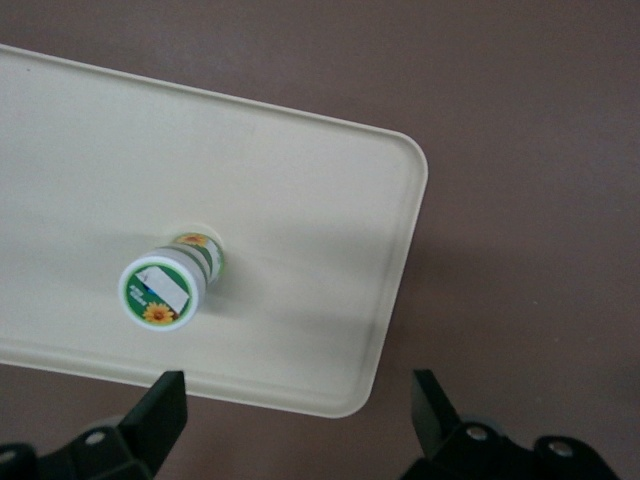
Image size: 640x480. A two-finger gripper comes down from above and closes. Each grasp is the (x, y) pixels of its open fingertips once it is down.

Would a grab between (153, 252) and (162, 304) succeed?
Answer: No

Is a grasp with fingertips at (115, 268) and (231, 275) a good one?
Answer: Yes

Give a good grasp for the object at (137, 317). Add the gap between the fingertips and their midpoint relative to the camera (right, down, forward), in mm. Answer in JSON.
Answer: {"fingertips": [[135, 242], [212, 314]], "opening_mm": 77, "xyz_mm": [-111, 29, 285]}

